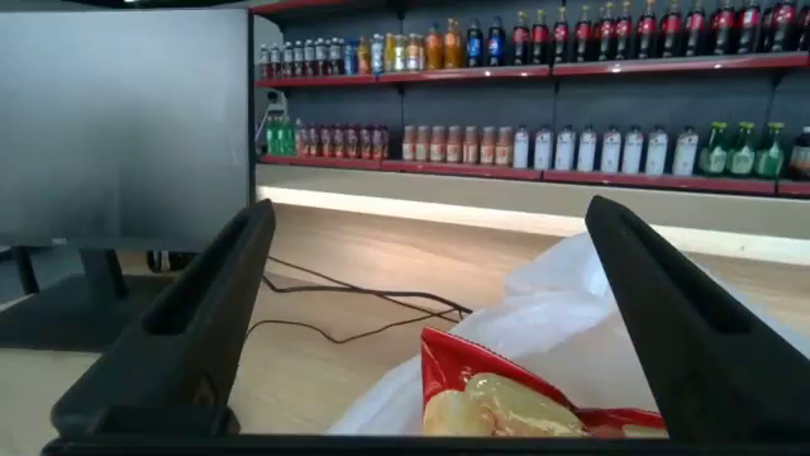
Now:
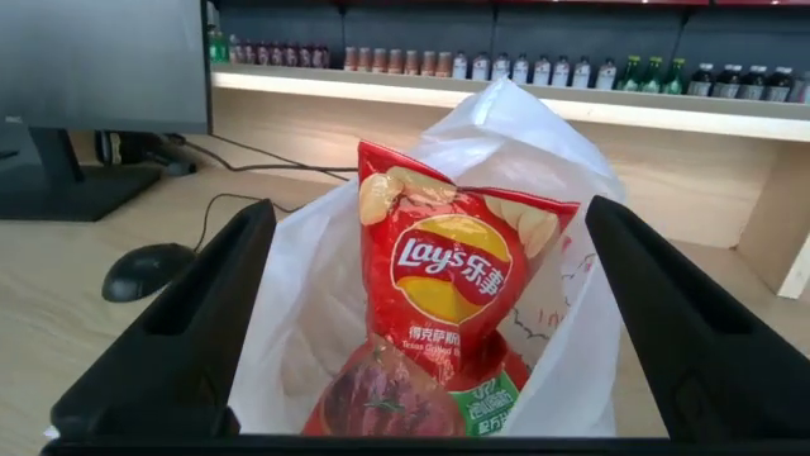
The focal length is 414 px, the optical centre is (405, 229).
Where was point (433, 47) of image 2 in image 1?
[493, 122]
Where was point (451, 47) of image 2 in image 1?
[511, 121]
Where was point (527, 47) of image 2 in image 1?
[593, 118]
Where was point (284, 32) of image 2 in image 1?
[345, 114]
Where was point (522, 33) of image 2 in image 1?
[586, 104]
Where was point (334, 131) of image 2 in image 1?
[391, 240]
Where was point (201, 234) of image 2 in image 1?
hidden
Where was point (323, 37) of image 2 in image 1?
[383, 117]
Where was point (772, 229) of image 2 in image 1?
out of view
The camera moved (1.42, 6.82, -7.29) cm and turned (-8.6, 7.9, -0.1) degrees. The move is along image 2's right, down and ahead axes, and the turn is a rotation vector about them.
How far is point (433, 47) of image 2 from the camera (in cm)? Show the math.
Same point in image 1: (493, 122)
Lens distortion: small
With the camera's turn undone = (493, 122) rotated by (8.6, -7.9, 0.1) degrees = (438, 55)
Parallax in y = 55 - 47 = 8 px, too small to triangulate
Depth by eye ≈ 173.8 cm
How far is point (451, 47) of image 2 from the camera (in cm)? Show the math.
Same point in image 1: (511, 121)
Lens distortion: small
With the camera's turn undone = (511, 121) rotated by (8.6, -7.9, 0.1) degrees = (456, 55)
Parallax in y = 55 - 47 = 8 px, too small to triangulate
Depth by eye ≈ 172.2 cm
